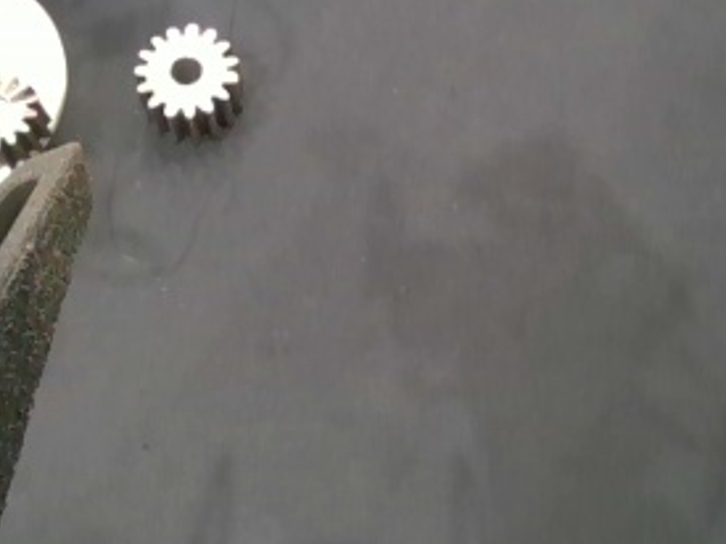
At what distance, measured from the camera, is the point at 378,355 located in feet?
1.319

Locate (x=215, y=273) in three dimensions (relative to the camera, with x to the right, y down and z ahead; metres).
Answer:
(-0.071, 0.000, 0.409)

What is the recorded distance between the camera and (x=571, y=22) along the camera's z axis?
45.1cm

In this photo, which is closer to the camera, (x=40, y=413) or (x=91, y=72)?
(x=40, y=413)

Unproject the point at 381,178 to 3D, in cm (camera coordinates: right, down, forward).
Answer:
(0.9, -4.7, 42.4)

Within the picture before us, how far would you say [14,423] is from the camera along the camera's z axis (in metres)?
0.097

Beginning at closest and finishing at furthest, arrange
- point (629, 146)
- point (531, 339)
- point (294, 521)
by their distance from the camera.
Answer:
point (294, 521)
point (531, 339)
point (629, 146)

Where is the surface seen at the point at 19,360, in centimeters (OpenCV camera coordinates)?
(-4.0, 1.0, 9.8)

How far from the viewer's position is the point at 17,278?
0.321 ft

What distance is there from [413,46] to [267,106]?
8.3 cm

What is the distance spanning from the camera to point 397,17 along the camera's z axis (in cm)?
44.7

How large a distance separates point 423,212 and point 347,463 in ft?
0.407

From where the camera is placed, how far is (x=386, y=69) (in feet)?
1.441

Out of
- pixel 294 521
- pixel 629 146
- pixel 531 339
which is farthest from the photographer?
pixel 629 146

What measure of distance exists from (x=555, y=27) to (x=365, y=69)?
0.343 feet

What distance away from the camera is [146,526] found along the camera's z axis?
1.244ft

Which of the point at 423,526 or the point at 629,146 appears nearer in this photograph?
the point at 423,526

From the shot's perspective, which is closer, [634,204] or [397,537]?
[397,537]

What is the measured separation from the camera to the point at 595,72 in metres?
0.444

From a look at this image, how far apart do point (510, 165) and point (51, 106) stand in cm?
23.1

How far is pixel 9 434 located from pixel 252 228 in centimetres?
32.2

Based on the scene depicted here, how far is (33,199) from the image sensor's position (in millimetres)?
108

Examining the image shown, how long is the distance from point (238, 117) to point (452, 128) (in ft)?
0.356
